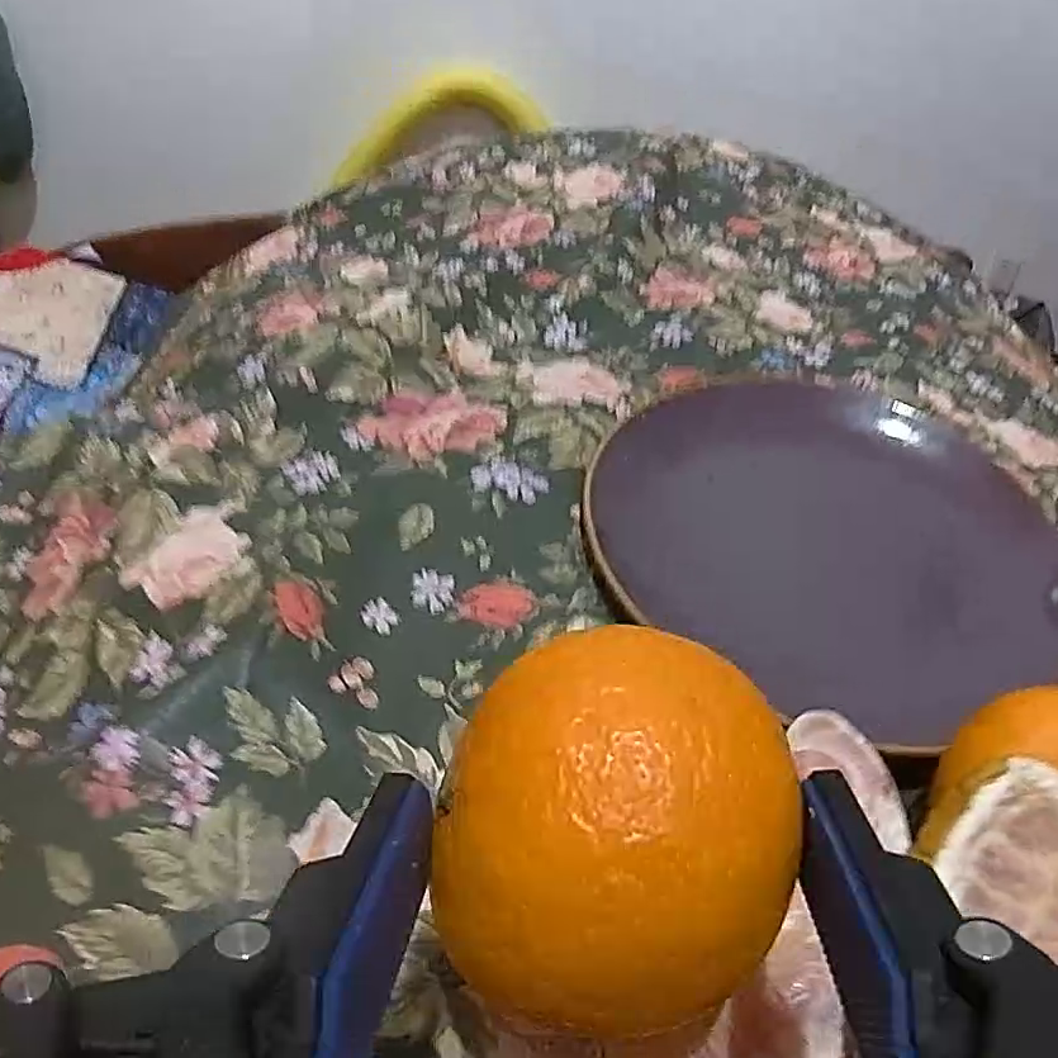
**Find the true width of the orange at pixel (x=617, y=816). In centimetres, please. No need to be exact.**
5 centimetres.

